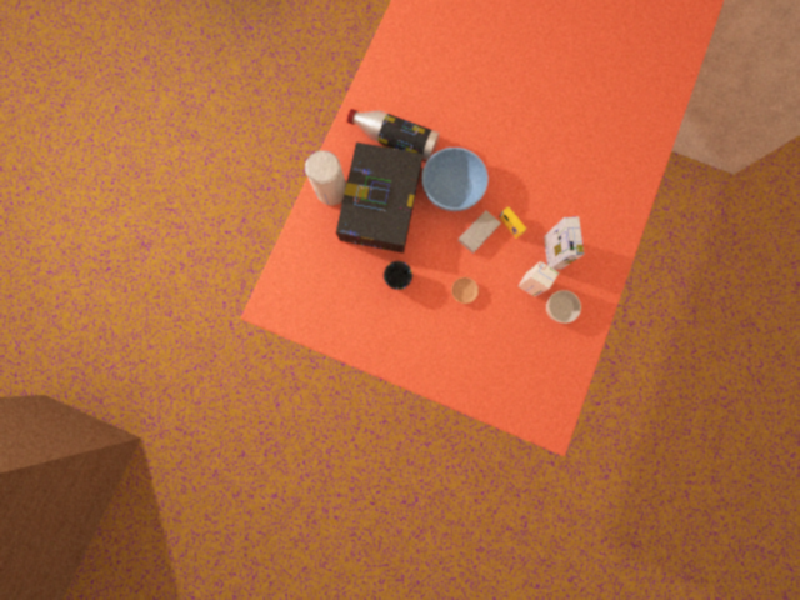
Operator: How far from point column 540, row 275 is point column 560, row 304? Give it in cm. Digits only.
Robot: 12.1
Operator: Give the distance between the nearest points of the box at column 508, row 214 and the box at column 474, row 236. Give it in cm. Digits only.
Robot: 1.1
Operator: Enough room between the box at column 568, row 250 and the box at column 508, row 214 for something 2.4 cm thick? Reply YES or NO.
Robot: YES
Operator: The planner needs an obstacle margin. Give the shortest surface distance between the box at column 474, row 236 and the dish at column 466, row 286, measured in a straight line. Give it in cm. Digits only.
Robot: 5.4
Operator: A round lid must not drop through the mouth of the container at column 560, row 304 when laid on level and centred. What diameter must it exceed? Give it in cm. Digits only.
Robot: 6.1
